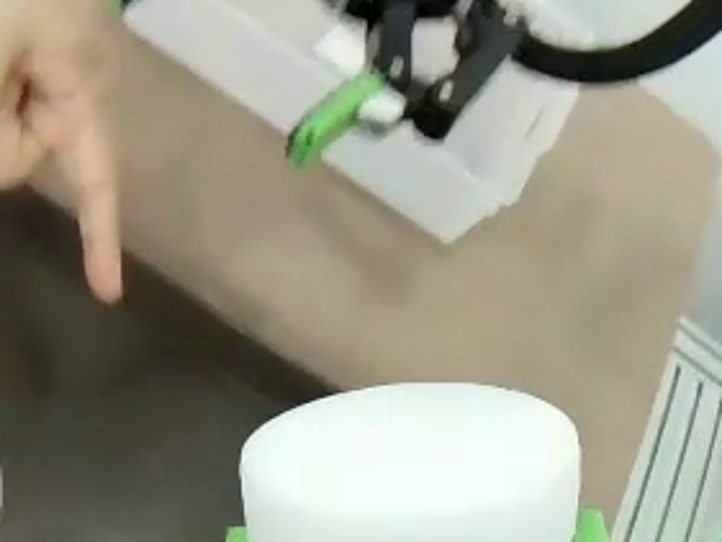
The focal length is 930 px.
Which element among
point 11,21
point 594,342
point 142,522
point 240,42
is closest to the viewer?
point 11,21

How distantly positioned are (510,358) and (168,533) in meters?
0.254

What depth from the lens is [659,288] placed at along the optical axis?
68.8cm

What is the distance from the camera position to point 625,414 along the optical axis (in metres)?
0.611

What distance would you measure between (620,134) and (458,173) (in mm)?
253

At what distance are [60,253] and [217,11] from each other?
17.8cm

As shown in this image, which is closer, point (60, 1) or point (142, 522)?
point (60, 1)

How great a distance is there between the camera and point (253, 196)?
57.7 cm

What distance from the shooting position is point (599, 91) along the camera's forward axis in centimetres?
78.7

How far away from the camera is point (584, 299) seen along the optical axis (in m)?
0.649

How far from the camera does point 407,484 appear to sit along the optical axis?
4.74 inches

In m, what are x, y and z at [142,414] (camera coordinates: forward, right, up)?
(0.471, -0.113, -0.074)

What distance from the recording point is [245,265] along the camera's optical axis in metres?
0.550

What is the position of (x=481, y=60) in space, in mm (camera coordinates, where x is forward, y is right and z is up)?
(339, 45, 78)

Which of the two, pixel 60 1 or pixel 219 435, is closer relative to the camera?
pixel 60 1

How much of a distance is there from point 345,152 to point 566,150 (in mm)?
212

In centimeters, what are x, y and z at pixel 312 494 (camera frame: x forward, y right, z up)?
(12.0, -0.6, -2.9)

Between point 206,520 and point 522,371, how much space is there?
0.774 ft

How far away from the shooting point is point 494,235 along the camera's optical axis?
0.644 metres

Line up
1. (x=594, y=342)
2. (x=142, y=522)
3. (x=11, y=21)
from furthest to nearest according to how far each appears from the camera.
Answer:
(x=594, y=342) → (x=142, y=522) → (x=11, y=21)

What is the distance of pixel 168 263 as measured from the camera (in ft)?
1.739

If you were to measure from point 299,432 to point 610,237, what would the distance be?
591 mm

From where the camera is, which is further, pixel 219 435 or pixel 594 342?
pixel 594 342
